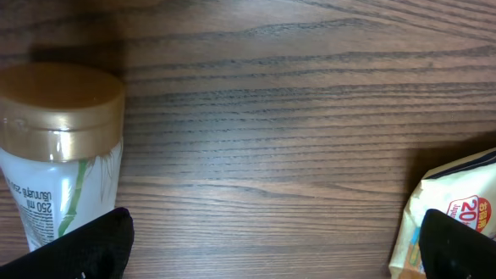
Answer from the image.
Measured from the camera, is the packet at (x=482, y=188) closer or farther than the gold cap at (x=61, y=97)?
Farther.
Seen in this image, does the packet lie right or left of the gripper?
Right.
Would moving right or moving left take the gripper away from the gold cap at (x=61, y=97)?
Right.
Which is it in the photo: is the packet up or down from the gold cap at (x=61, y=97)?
Down.
